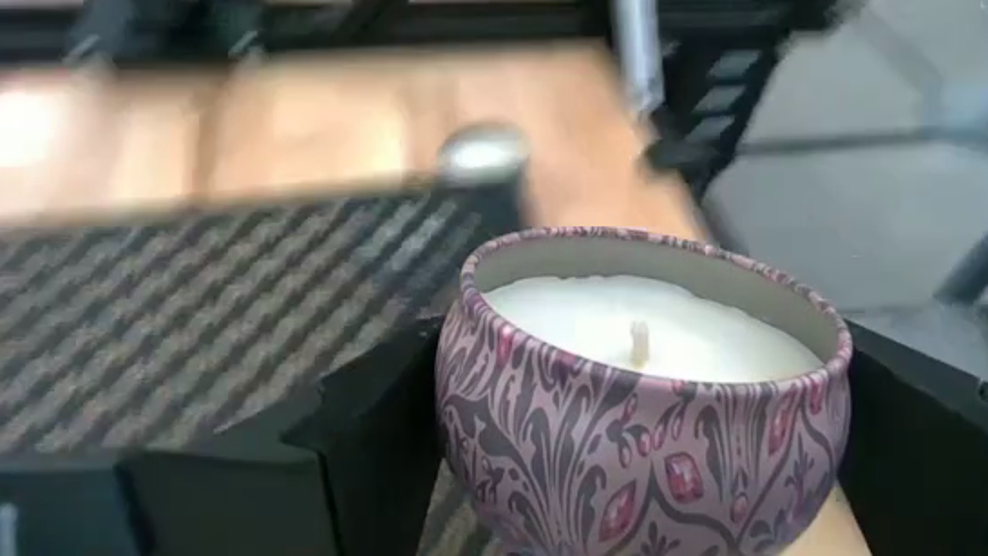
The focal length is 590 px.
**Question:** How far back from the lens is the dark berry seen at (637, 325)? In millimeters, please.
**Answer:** not in view

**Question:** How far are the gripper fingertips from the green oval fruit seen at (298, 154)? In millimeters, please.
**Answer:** no green oval fruit visible

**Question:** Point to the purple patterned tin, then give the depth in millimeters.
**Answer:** (639, 397), 68 mm

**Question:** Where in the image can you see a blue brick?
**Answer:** blue brick not visible

